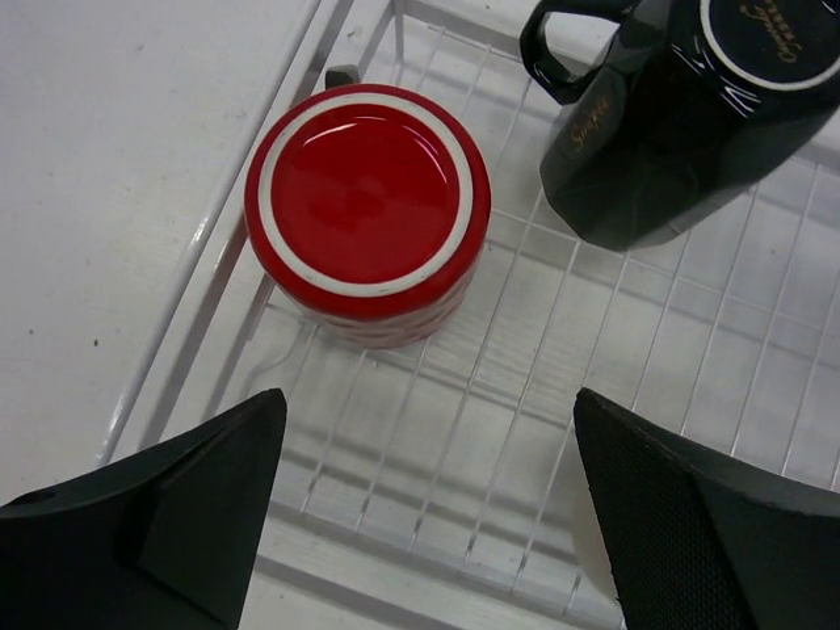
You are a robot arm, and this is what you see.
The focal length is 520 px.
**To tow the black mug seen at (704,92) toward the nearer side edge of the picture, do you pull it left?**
No

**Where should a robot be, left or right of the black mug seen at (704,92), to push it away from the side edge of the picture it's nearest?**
Right

